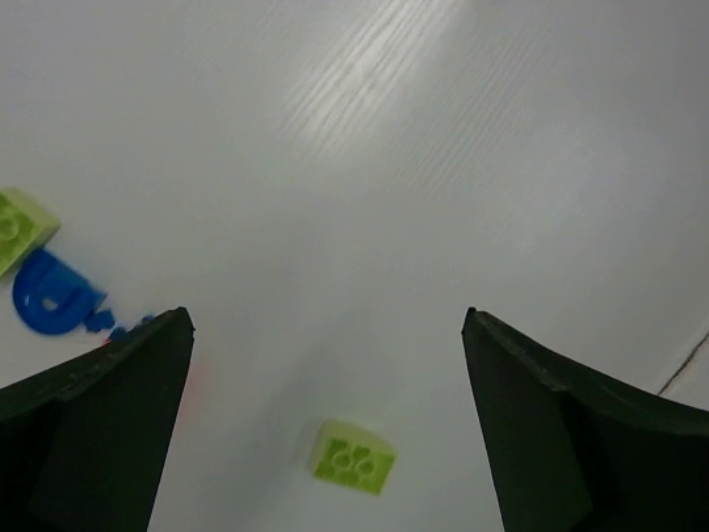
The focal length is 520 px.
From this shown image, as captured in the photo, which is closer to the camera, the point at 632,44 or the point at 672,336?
the point at 632,44

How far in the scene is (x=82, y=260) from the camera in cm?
30.9

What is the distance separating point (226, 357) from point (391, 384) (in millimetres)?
109

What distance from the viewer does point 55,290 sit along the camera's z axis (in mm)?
299

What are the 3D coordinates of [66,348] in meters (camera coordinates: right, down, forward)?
(-0.179, 0.051, 0.317)

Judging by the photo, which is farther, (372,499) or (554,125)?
(372,499)

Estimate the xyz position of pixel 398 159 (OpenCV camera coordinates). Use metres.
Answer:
(0.027, -0.066, 0.319)

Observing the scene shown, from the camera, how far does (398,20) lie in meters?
0.305

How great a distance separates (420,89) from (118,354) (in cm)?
25.8

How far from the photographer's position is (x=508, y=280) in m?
0.339

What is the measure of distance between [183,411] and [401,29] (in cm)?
27.5

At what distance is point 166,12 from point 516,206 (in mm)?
242

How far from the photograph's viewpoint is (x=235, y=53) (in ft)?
0.981

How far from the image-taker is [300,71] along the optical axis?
0.999 feet

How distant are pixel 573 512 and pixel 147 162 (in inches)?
11.46

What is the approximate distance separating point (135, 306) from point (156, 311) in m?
0.013

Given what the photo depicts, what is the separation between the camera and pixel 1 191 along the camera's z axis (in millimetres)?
283

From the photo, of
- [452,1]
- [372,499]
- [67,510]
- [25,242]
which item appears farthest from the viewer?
[372,499]

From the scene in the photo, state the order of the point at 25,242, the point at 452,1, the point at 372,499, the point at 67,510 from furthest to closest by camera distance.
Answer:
the point at 372,499 → the point at 452,1 → the point at 25,242 → the point at 67,510

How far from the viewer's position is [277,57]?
0.302 metres

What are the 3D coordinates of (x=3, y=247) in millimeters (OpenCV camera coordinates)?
(-198, -10, 285)

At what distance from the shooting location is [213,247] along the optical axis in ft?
1.037
